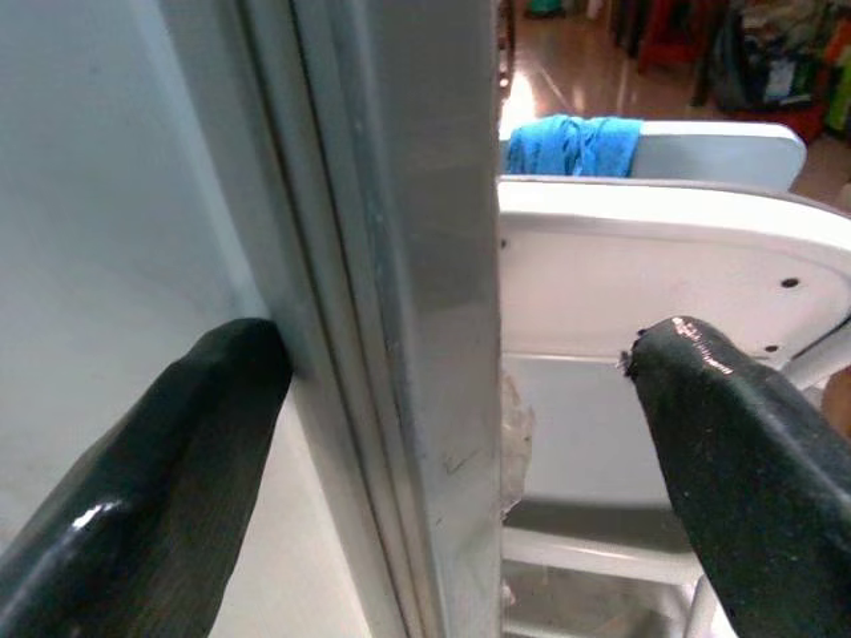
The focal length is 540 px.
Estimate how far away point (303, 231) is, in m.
0.074
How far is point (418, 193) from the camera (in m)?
0.073
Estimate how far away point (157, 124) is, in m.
0.077
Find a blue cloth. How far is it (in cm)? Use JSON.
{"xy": [560, 145], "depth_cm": 54.9}
